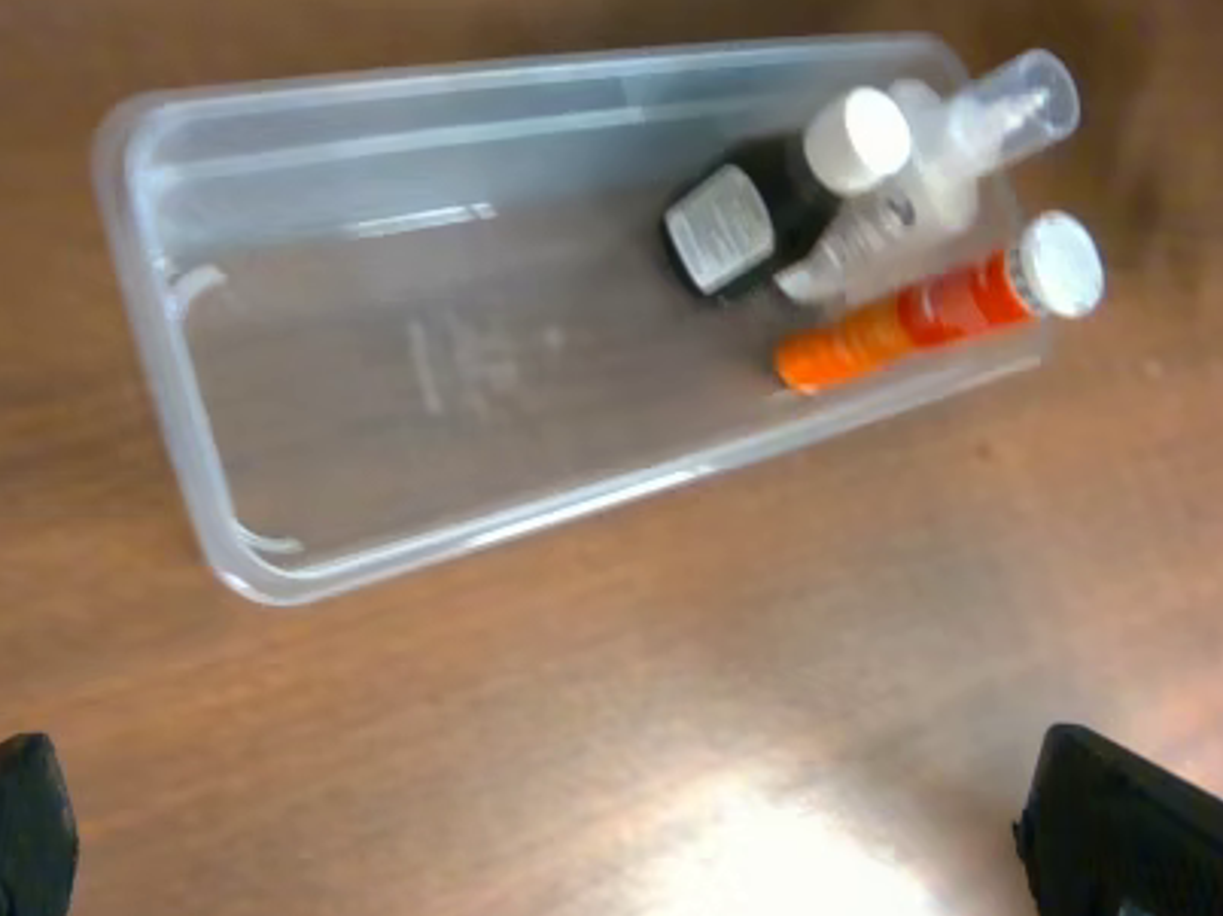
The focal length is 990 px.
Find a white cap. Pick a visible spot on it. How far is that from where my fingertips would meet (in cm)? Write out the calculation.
Where the fingertips would meet: at (549, 784), depth ≈ 9.5 cm
White cap: at (853, 138), depth ≈ 33.5 cm
Forward = object depth − fingertip depth = 33.5 − 9.5 = 24.0 cm
Right of the fingertips ≈ 10.1 cm
Down from the fingertips ≈ -13.5 cm
Total distance = √(forward² + right² + down²) = √(24.0² + 10.1² + (-13.5)²) = 29.3 cm
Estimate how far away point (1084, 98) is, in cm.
58.1
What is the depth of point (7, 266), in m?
0.33
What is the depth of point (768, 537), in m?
0.42
